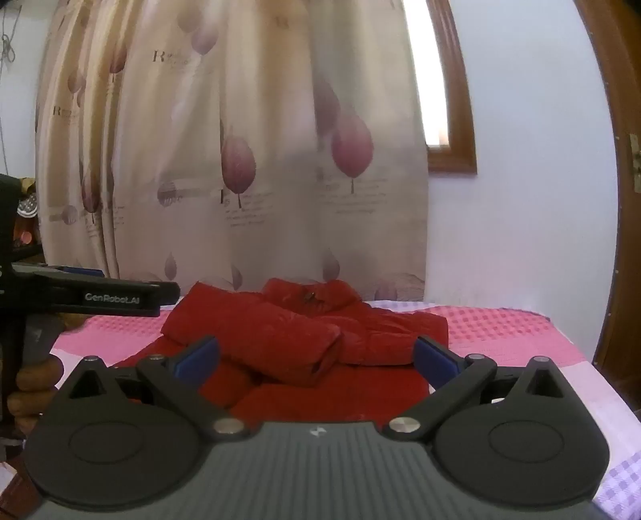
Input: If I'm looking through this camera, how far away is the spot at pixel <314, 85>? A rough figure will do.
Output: 59 centimeters
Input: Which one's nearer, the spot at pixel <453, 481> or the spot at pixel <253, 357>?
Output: the spot at pixel <453, 481>
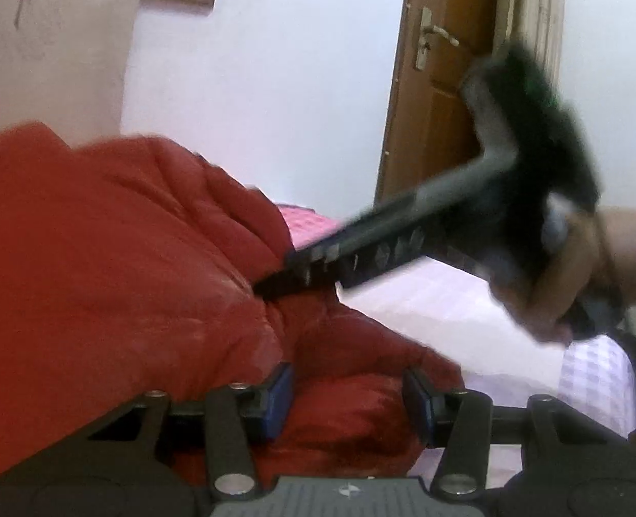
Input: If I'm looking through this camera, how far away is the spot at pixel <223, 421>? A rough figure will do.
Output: 8 centimeters
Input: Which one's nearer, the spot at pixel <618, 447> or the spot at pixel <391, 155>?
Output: the spot at pixel <618, 447>
